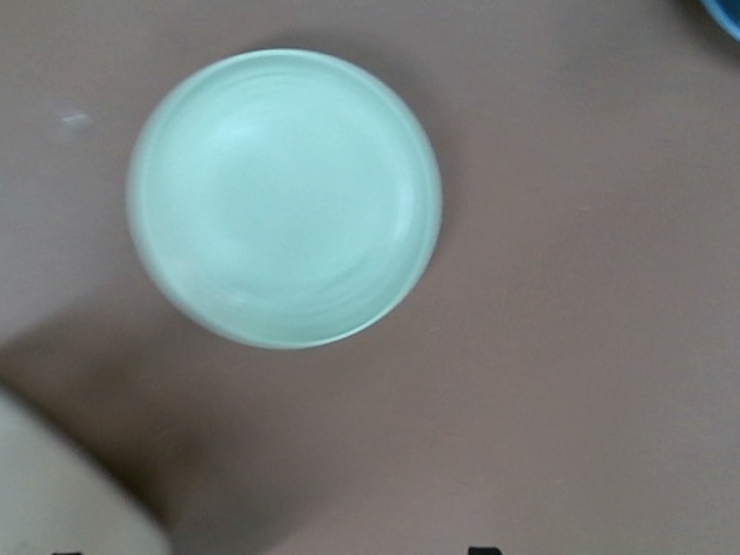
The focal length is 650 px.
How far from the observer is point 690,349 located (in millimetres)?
508

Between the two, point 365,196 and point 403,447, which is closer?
point 365,196

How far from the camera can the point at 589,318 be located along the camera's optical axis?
1.619 ft

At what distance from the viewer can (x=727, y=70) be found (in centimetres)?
43.7

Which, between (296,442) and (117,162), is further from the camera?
(296,442)

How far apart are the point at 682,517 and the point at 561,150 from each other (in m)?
0.35

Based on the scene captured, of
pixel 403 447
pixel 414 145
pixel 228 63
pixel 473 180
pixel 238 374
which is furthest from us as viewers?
pixel 403 447

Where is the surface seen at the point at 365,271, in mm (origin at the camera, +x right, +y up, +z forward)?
(-4, 4, 458)

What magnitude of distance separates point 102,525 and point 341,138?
33.6 centimetres

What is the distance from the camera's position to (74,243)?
44.8cm

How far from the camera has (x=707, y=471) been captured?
0.55 meters

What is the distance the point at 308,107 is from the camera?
1.368 feet

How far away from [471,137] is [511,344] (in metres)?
0.16

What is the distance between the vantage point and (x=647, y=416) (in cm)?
52.8

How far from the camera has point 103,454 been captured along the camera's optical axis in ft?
1.68

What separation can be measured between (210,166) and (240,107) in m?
0.04

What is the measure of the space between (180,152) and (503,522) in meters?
0.41

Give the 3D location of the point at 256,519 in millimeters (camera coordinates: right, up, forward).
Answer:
(-99, -211, 544)

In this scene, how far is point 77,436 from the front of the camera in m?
0.50

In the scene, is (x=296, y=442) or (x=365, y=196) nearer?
(x=365, y=196)

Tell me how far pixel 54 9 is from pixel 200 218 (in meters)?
0.16

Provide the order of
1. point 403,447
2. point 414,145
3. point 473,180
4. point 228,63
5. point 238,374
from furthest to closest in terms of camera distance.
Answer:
point 403,447, point 238,374, point 473,180, point 414,145, point 228,63

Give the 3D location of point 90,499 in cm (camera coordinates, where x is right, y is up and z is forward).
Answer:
(-21.5, -17.1, 47.0)
